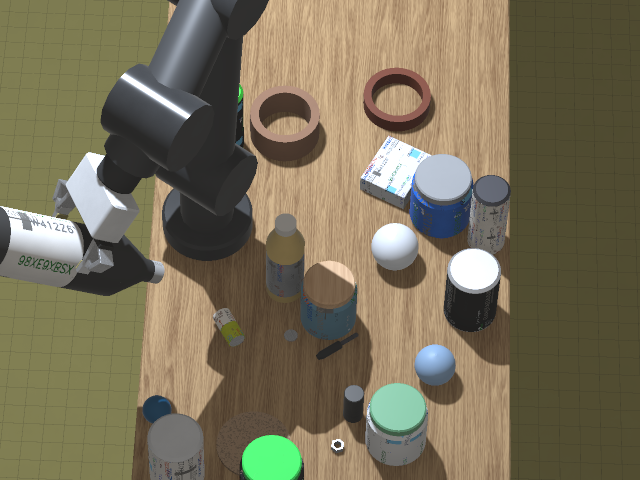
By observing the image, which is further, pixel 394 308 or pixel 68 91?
pixel 68 91

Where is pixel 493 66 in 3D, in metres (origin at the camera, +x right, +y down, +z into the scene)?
(0.258, -0.258, 4.313)

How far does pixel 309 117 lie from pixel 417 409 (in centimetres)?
55.5

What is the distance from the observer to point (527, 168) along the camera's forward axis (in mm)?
5159

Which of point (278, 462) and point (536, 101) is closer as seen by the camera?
point (278, 462)

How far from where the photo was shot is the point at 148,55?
5282 mm

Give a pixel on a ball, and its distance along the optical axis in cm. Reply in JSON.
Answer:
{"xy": [435, 365], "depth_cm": 396.7}

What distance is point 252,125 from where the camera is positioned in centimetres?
419.2

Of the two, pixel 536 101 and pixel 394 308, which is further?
pixel 536 101

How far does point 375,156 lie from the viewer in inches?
164.69

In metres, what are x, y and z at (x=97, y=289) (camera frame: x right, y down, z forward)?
(-0.291, 0.065, 3.793)

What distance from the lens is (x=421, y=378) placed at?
3.98 meters

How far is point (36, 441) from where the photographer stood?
15.878ft

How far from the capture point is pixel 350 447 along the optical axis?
395.5 cm

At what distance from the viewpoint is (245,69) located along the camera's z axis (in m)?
4.30

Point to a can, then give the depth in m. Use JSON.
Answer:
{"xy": [176, 448], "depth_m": 3.824}

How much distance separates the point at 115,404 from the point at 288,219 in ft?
3.34

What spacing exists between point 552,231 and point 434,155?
40.12 inches

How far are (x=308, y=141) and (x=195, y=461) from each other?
58.1 cm
